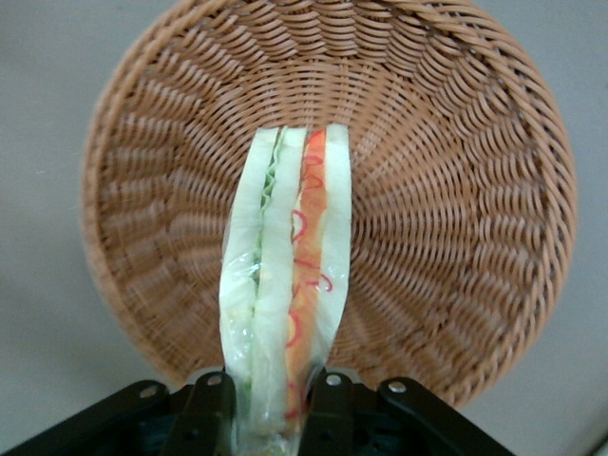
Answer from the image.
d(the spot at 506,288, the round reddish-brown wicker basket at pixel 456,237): 0.044 meters
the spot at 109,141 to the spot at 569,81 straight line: 0.286 meters
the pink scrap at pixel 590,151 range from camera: Can't see any pink scrap
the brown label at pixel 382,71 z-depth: Not in frame
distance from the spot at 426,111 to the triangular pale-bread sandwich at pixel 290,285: 0.151 meters
